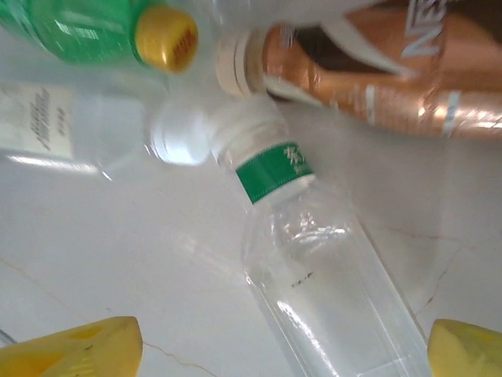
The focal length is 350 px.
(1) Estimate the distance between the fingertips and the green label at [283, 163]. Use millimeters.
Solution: roughly 82 mm
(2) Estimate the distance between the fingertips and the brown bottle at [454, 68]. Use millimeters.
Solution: roughly 104 mm
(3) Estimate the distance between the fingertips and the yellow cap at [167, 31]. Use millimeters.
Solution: roughly 145 mm
